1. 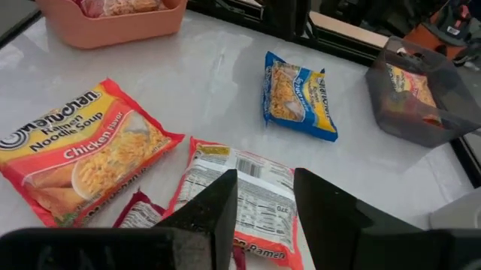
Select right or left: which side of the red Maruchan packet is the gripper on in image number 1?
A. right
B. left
A
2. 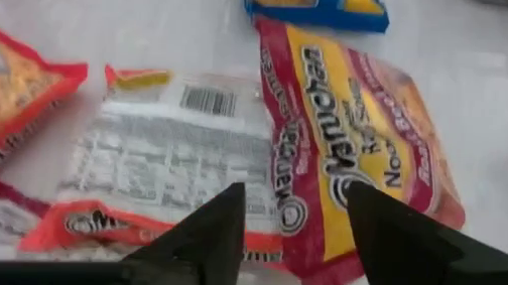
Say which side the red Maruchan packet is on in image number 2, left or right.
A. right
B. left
A
